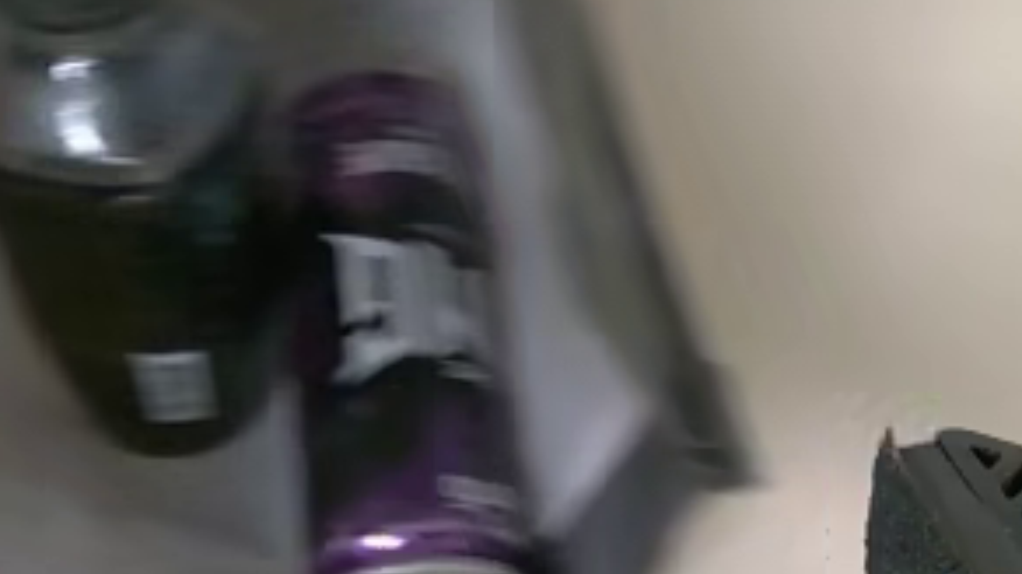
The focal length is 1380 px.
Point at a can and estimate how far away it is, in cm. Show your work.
Position in the image: (418, 530)
Endpoints: (295, 364), (498, 348)
Apparent size = √((498 - 295)² + (364 - 348)²) = 204 px
Actual size ≈ 5.2 cm
Depth = focal length · actual size / apparent size = 1380 · 5.2 / 204 = 35.2 cm
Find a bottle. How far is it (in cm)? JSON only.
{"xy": [117, 148], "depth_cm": 31.3}
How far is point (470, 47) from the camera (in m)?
0.439
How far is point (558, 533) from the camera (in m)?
0.333
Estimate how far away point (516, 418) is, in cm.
34.3
